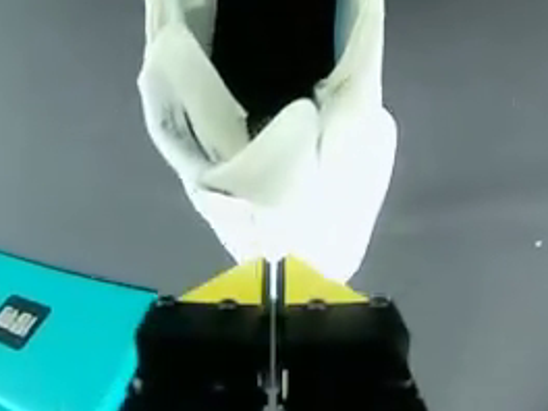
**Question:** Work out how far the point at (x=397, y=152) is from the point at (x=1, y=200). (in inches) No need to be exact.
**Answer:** Approximately 14 inches.

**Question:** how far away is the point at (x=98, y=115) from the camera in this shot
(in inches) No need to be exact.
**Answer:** About 11 inches.

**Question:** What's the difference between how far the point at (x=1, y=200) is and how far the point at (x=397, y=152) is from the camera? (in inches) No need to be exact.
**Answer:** The point at (x=1, y=200) is farther by 5 inches.

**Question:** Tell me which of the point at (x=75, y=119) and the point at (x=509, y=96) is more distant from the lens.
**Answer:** I'd go with the point at (x=75, y=119).

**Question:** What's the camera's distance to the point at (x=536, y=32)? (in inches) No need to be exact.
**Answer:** It's about 7 inches away.

